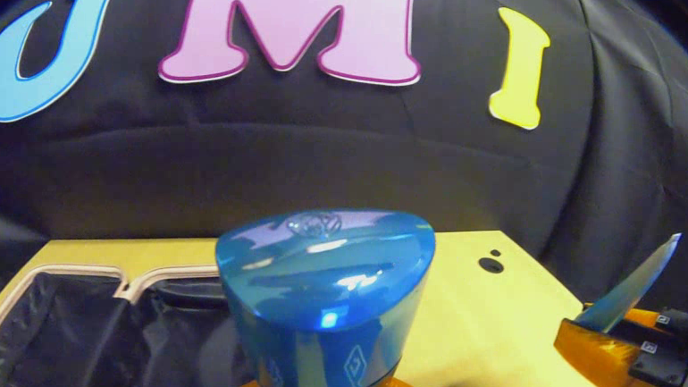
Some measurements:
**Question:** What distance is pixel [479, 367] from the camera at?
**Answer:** 26.3 cm.

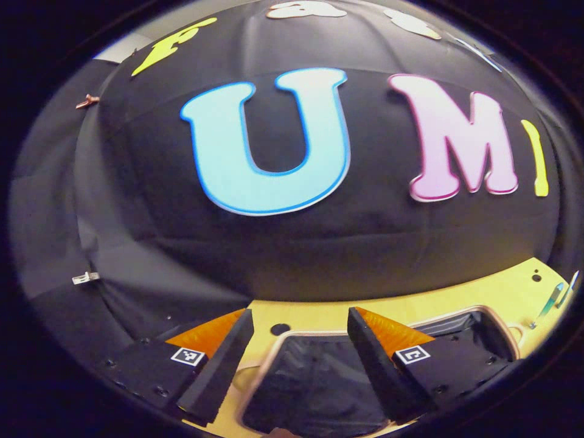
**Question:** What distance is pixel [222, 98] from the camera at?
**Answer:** 28.0 cm.

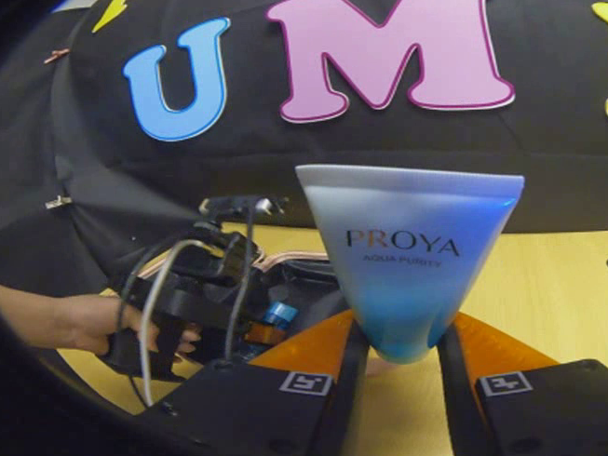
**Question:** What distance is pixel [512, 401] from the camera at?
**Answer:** 4.4 cm.

